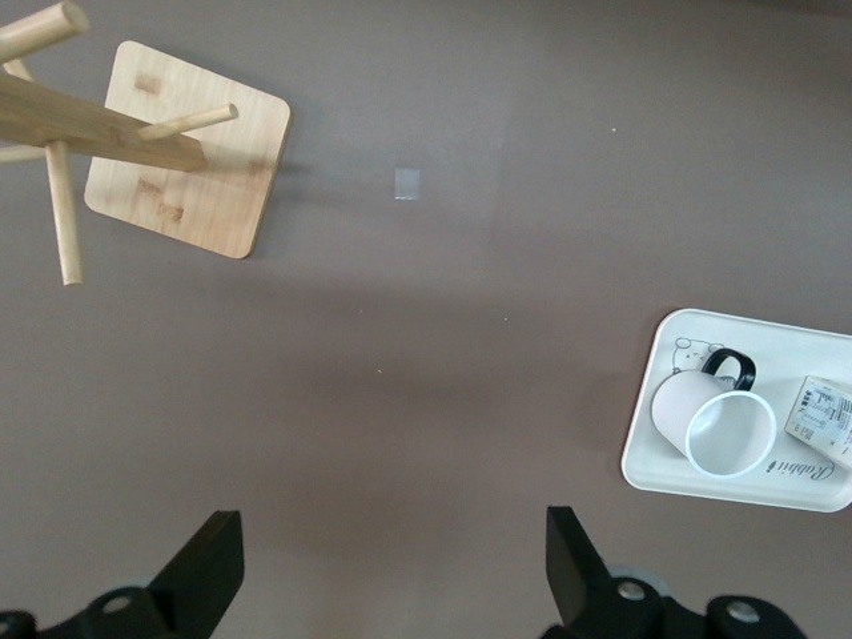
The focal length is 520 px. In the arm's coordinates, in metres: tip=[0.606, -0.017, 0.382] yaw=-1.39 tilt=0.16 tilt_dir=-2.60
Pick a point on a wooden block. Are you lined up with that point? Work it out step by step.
Wooden block: at (208, 207)
Spot straight below the gripper: (398, 297)
Error right in the picture ≈ -0.185 m
Error up in the picture ≈ 0.099 m
Picture right, in the arm's axes = (cos(yaw), sin(yaw)) = (cos(-1.39), sin(-1.39)) = (0.180, -0.984)
Picture up, in the arm's axes = (-sin(yaw), cos(yaw)) = (0.984, 0.180)
Move = error right * picture right + error up * picture up = -0.185 * (0.180, -0.984) + 0.099 * (0.984, 0.180) = (0.064, 0.200) m
Goal = tip + move = (0.606, -0.017) + (0.064, 0.200) = (0.670, 0.183) m
Distance to move = sqrt(0.064^2 + 0.200^2) = 0.210 m
Lined up (within 0.02 m)? 0.210 >= 0.02, so no
